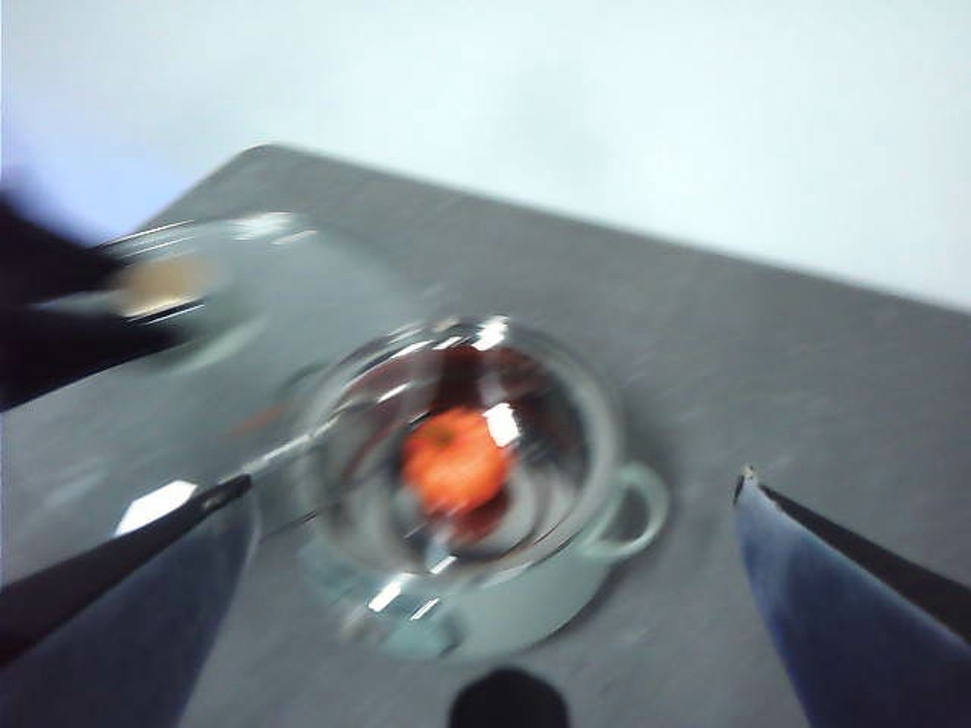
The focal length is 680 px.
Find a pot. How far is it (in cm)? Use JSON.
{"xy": [483, 583], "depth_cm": 40.8}
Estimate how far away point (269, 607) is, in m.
0.55
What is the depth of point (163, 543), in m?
0.10
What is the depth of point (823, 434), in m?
0.63
